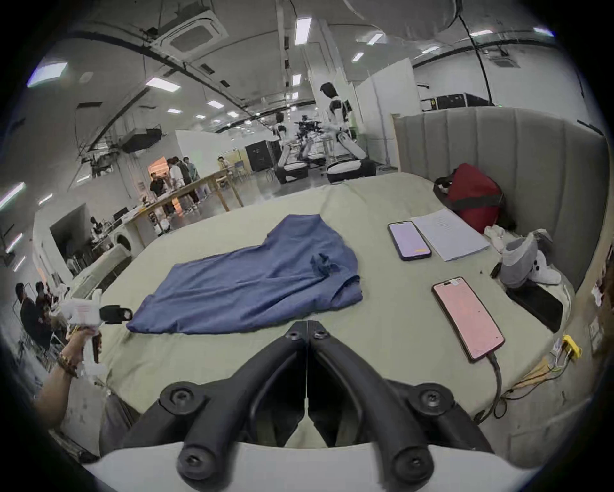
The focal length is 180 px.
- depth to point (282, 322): 12.3 in.
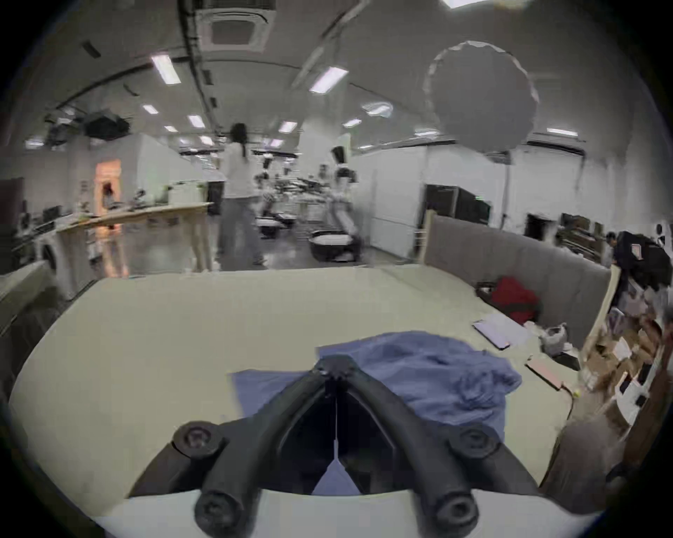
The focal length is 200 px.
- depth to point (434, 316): 26.3 in.
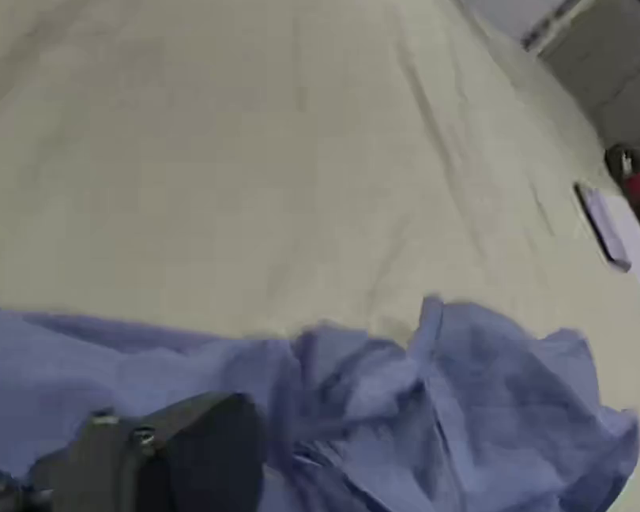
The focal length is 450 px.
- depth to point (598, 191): 27.9 in.
